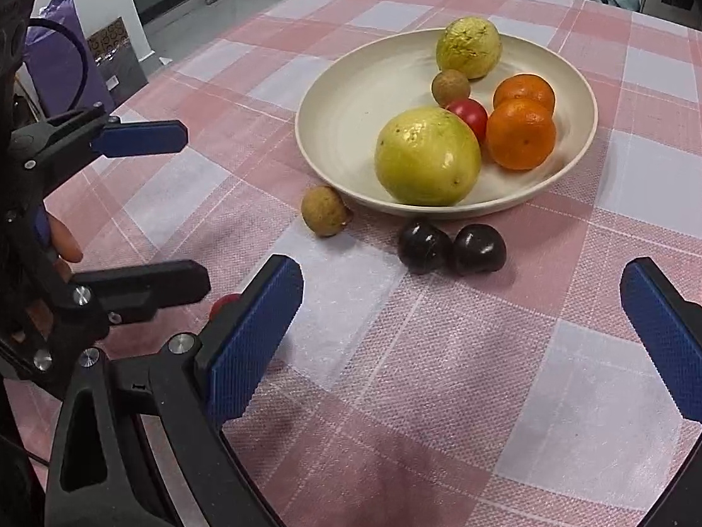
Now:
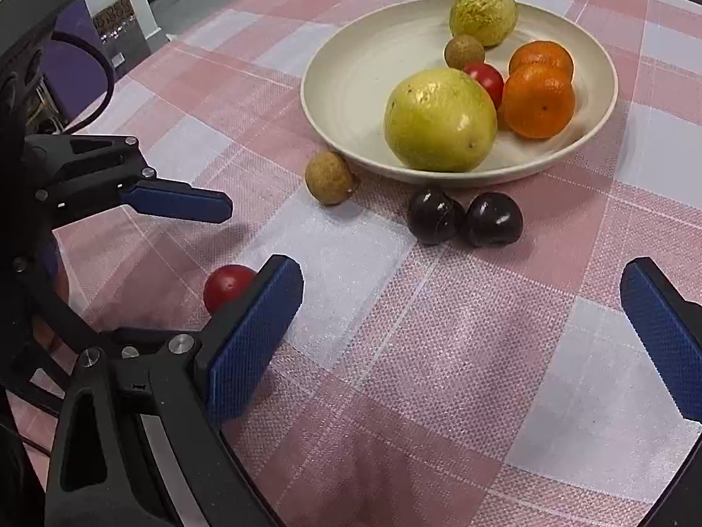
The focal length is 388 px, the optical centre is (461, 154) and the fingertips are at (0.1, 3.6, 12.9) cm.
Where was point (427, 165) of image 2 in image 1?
[415, 200]
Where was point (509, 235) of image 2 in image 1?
[494, 263]
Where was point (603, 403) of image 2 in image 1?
[585, 417]
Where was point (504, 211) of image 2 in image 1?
[489, 241]
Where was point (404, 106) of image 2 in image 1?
[393, 146]
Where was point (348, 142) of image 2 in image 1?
[340, 177]
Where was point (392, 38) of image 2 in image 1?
[382, 72]
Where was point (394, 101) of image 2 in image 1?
[383, 141]
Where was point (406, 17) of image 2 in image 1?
[395, 50]
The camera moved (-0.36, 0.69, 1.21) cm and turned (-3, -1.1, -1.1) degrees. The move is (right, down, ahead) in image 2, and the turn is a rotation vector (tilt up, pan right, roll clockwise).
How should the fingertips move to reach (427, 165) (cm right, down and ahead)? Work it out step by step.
Match in image 1: (415, 200)
Lens distortion: small
Corrected for the turn = (415, 200) rotated by (3, 1.1, 1.1) degrees = (422, 179)
Parallax in y = 179 - 165 = 14 px
Pixels from centre = 179 - 154 = 25 px
Depth = (focal length * move down - pixels from centre * move ahead) / parallax = (388 * 0.69 - 25 * 1.21) / 14 = (267.72 - 30.25) / 14 = 237.47 / 14 = 17.0 cm
Right of the camera = (x - centre x) * depth / focal length = (427 - 461) * 17.0 / 388 = -1.5 cm
Down from the camera = (y - centre y) * depth / focal length = (165 - 154) * 17.0 / 388 = 0.5 cm
Offset = (right, down, depth) - fingertips = (-1.5, 0.5, 17.0) - (0.1, 3.6, 12.9) = (-1.6, -3.1, 4.1) cm
Would closing now pinch that exact spot? no
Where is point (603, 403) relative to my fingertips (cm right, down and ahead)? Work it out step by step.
Match in image 1: (585, 417)
Lens distortion: too large to triangulate
Estimated depth: about 12.4 cm
Right of the camera: about 5.7 cm
Down from the camera: about 10.0 cm
Offset = (right, down, depth) - fingertips = (5.7, 10.0, 12.4) - (0.1, 3.6, 12.9) = (5.6, 6.4, -0.5) cm
Would closing now pinch that exact spot? no
